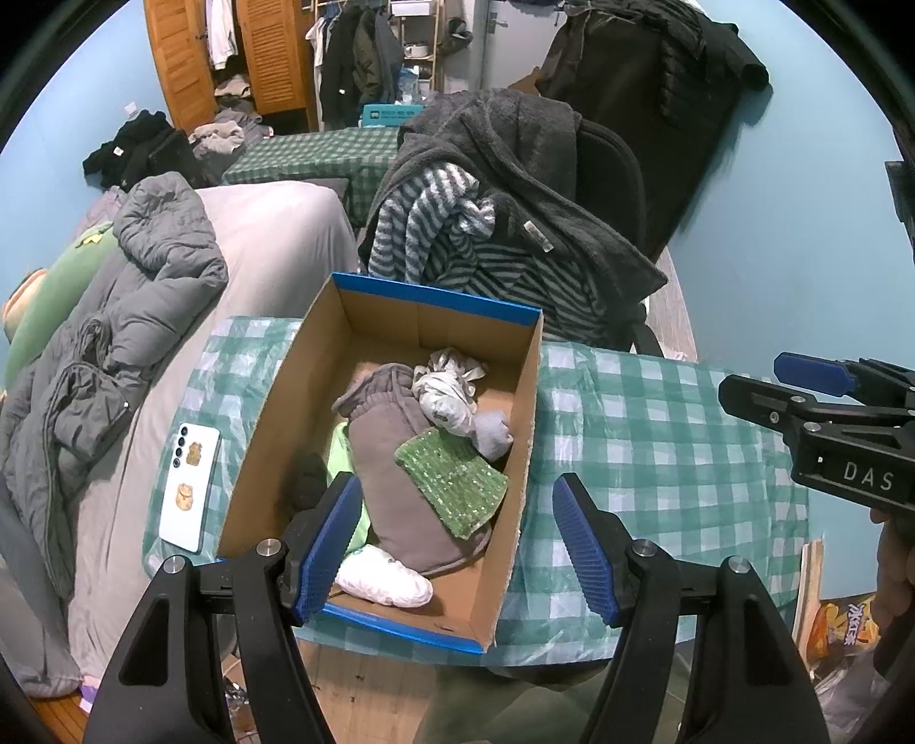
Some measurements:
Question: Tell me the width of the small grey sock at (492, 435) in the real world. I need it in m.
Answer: 0.037m

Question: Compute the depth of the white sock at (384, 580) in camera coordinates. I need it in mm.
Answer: 266mm

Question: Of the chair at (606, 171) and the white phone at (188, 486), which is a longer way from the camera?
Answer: the chair

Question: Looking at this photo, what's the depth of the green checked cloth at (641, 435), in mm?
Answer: 393mm

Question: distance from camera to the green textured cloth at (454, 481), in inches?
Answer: 12.3in

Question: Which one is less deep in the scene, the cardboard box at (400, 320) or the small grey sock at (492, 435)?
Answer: the small grey sock

